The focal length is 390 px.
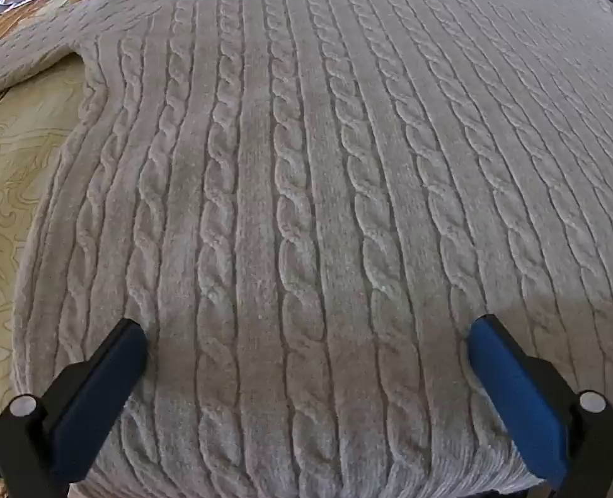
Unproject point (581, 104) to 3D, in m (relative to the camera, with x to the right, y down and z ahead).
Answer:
(0.161, -0.080, 0.171)

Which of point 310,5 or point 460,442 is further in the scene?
point 310,5

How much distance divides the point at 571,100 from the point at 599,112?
21mm

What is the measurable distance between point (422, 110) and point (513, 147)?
0.046m

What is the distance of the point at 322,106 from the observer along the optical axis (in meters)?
0.165

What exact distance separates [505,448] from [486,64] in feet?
0.639

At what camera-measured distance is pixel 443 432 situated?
0.100 meters

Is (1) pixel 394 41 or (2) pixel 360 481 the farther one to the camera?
(1) pixel 394 41

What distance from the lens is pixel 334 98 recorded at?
0.170 m

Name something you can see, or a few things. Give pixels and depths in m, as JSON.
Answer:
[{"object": "sweater", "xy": [311, 157], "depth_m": 0.149}]

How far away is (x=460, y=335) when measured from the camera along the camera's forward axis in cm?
11.3

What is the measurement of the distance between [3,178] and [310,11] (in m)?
0.212

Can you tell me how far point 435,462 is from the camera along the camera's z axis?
0.318 ft

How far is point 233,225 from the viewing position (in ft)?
0.442

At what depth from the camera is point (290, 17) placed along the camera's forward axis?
0.697 ft

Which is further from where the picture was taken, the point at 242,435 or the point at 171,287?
the point at 171,287

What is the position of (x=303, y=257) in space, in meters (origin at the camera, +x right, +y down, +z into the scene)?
(-0.001, 0.003, 0.128)

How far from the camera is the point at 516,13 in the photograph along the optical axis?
0.228 metres
